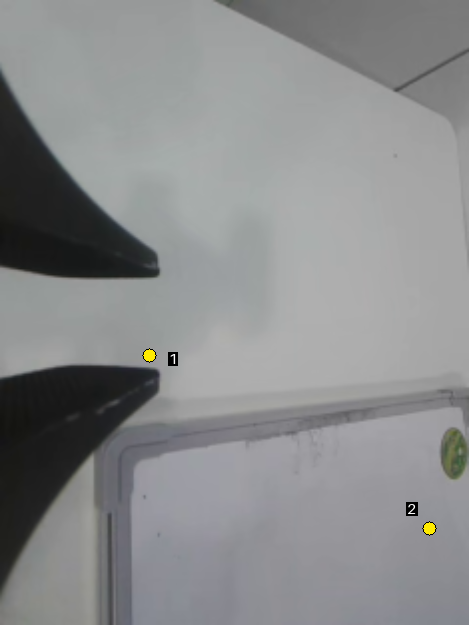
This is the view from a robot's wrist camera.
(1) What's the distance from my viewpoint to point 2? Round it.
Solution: ~0.50 meters.
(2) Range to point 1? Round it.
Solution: ~0.33 meters.
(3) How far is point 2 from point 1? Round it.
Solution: ~0.36 meters.
